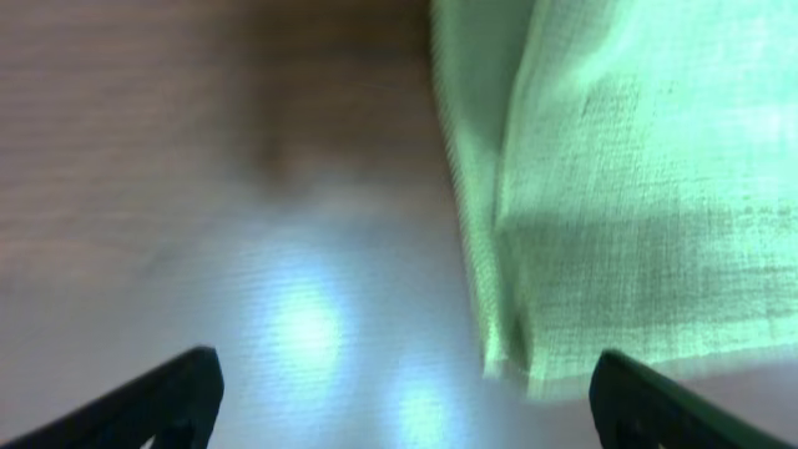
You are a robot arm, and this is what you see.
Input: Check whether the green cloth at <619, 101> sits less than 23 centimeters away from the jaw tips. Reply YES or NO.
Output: YES
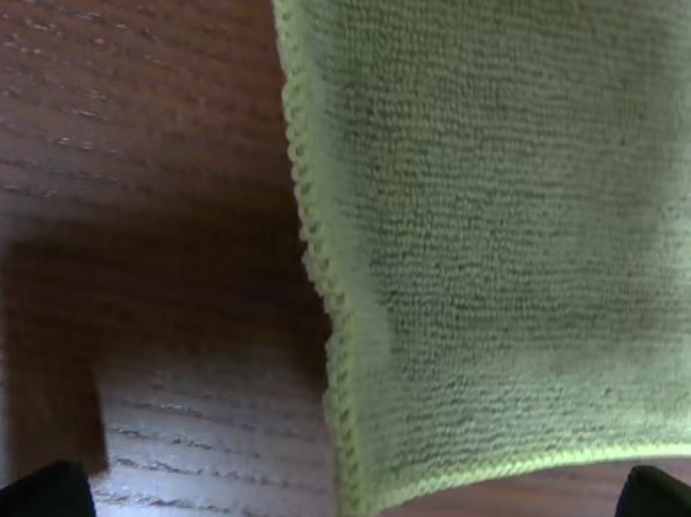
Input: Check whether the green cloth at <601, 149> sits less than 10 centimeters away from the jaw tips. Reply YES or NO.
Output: YES
